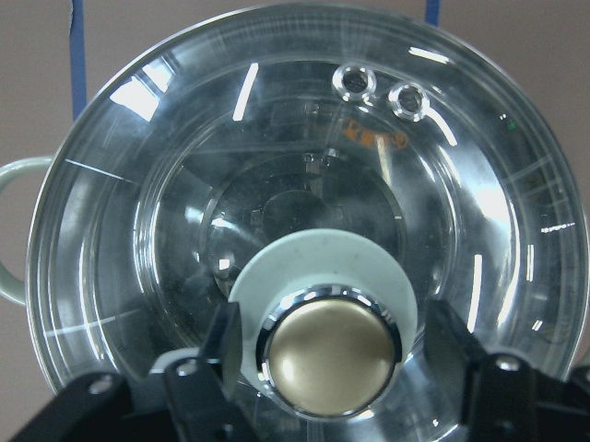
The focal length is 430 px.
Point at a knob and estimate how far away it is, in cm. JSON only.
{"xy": [331, 360], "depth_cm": 12.9}
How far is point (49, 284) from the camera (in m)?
0.184
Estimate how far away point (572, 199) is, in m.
0.179
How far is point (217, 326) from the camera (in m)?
0.129
